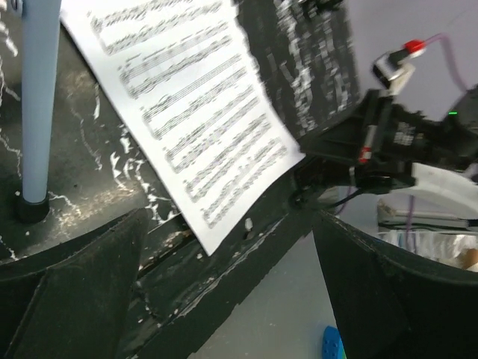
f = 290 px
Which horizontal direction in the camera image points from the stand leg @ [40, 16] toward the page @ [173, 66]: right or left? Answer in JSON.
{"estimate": "right"}
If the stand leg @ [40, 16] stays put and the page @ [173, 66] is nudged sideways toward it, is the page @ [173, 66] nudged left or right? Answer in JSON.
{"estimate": "left"}
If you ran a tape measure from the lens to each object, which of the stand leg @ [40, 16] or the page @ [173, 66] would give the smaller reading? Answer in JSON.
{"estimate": "the stand leg"}
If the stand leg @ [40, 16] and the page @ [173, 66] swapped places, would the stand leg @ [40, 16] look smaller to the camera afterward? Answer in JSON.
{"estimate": "yes"}
